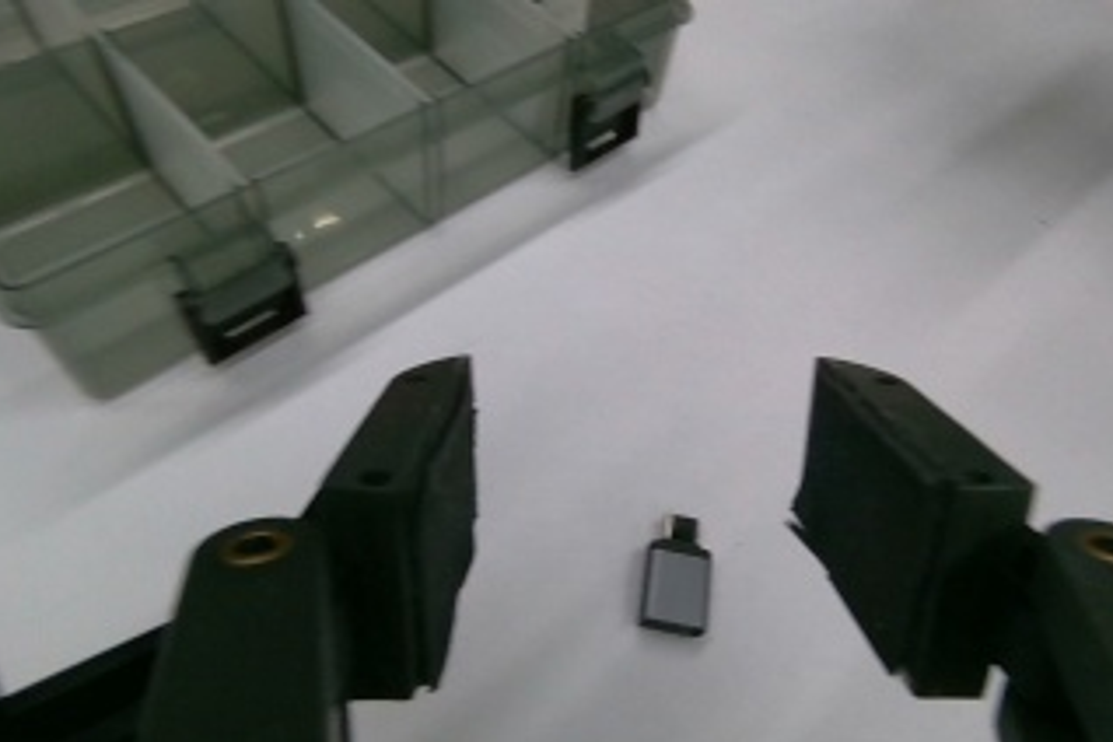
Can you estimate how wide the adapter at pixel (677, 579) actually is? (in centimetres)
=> Maybe 1.5 cm.
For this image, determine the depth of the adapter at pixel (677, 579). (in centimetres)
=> It's 16.6 cm away.
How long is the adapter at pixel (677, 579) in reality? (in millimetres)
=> around 26 mm
